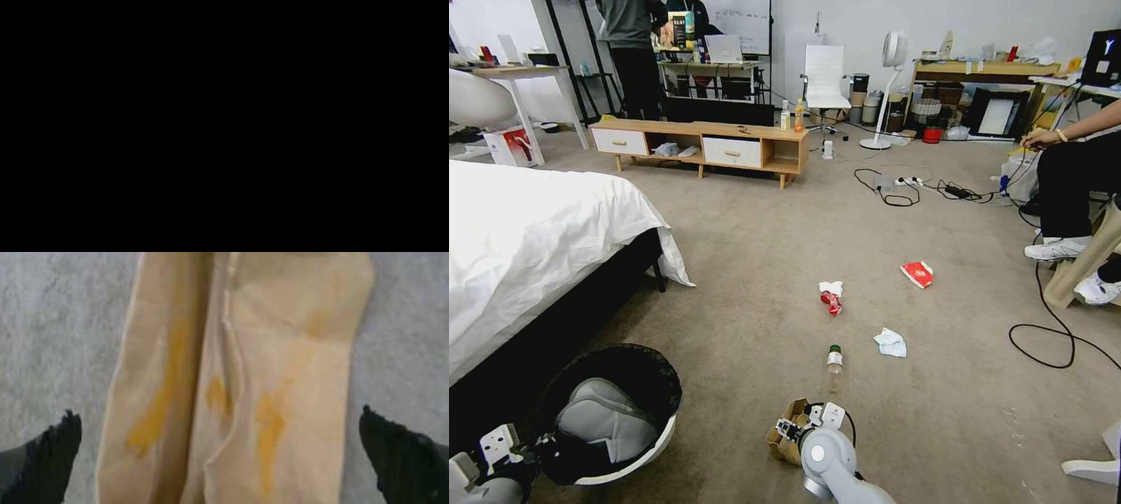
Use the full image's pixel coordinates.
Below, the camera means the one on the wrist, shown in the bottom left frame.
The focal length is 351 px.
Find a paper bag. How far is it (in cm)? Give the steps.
Pixel: (237, 385)
Edges: (119, 360), (347, 394)
Size in pixels = √((347 - 119)² + (394 - 360)²) = 231 px
Real size ≈ 12.3 cm
Distance = focal length · real size / size in pixels = 351 · 12.3 / 231 = 18.7 cm
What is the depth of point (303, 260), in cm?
18.3
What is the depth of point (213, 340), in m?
0.208
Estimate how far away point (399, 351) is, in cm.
19.0
